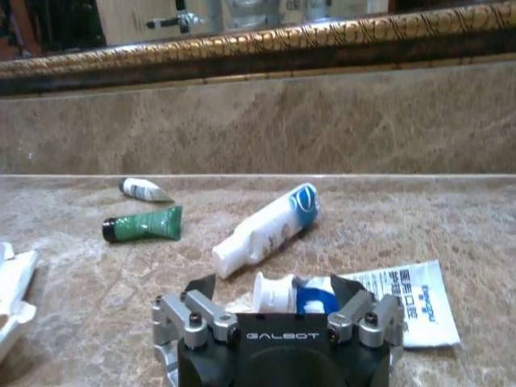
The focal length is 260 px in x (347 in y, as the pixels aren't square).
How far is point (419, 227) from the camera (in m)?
0.32
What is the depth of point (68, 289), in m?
0.29
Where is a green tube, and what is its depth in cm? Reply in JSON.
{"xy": [143, 226], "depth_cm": 34.1}
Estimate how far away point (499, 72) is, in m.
0.36
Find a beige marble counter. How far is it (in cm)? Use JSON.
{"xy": [484, 234], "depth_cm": 29.8}
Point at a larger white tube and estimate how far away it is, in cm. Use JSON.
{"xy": [267, 230], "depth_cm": 28.7}
